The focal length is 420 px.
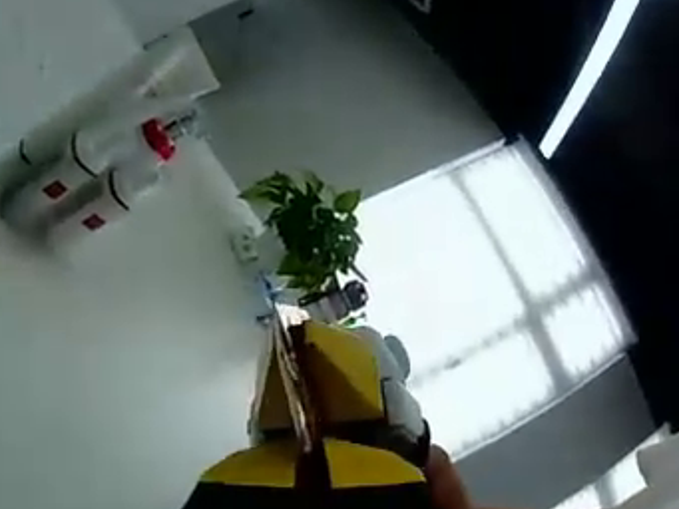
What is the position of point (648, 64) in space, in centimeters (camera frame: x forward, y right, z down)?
(167.9, 173.1, -102.5)

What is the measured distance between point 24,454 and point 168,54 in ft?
0.88

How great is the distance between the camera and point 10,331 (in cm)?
20.4

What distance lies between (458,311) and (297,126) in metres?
1.68

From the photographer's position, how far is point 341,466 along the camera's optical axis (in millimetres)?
92

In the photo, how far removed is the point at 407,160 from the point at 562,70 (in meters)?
1.30

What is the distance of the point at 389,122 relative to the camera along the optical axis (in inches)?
114.25

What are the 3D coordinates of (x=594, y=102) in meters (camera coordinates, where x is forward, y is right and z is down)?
(2.246, 1.679, -0.971)

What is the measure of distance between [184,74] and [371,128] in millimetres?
2759

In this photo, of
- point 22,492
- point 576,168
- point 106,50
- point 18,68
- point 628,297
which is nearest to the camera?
point 22,492

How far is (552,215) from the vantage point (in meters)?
2.72

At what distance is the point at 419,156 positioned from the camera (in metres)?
2.83

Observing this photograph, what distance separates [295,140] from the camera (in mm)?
2870

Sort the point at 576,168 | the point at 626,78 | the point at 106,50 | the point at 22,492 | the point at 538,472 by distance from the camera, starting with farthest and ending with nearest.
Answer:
the point at 576,168 → the point at 538,472 → the point at 626,78 → the point at 106,50 → the point at 22,492

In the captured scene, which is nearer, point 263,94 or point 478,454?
point 478,454

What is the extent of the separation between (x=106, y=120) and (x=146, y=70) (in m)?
0.04

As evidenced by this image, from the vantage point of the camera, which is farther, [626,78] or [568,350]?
[568,350]

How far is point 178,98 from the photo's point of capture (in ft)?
0.91

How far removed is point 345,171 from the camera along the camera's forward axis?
280.5 centimetres

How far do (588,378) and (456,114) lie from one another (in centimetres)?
210.7

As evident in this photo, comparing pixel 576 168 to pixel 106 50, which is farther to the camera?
pixel 576 168

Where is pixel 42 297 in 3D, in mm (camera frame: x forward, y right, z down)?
(254, -218, 33)

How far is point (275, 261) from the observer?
1110 mm
